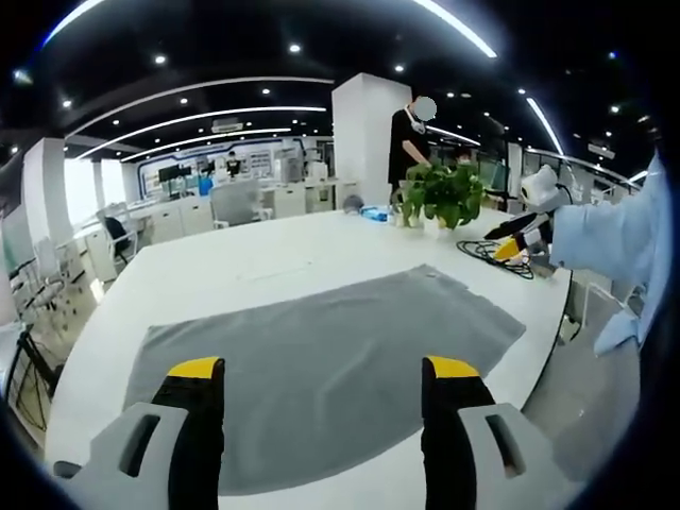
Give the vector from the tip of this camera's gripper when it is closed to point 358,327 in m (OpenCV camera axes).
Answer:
(0.046, 0.069, 0.253)

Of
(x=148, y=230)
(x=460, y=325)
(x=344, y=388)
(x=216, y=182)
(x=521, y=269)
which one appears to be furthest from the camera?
(x=216, y=182)

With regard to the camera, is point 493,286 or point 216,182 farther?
point 216,182

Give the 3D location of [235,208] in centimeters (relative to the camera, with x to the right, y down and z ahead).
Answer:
(-109.2, -55.6, 231.4)

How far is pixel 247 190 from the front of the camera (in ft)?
8.062

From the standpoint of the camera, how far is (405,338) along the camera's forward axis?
0.346 metres

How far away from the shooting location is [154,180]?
16.008 ft

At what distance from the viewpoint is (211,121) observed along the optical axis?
4555mm

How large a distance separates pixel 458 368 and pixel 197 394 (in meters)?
0.119

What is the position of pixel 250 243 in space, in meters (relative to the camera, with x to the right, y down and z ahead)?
(-0.310, -0.055, 0.805)

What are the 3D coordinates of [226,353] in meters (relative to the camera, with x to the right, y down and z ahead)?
(-0.171, 0.152, 0.312)

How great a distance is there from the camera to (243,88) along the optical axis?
3215mm

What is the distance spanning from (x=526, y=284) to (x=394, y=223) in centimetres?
63.0

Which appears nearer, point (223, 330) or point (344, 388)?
point (344, 388)

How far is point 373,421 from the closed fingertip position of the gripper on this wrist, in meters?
0.174

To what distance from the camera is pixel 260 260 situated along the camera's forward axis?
65.4cm

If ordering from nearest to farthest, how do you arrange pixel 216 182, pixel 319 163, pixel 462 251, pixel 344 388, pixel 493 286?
pixel 344 388 → pixel 493 286 → pixel 462 251 → pixel 216 182 → pixel 319 163

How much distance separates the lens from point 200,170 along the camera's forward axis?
4.932 metres

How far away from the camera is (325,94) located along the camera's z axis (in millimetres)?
3972

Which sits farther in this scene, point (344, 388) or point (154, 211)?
point (154, 211)

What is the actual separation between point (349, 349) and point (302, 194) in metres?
2.792

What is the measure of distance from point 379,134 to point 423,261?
328.1 centimetres

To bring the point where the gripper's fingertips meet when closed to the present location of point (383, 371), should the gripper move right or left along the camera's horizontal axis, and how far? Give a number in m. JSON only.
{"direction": "right", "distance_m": 0.073}

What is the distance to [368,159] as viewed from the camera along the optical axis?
3.271m

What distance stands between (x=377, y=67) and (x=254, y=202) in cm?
294.4

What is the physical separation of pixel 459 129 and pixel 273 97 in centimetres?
471.1

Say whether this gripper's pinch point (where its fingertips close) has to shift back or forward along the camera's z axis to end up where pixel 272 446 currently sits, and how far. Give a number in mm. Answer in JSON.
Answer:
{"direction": "forward", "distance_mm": 54}
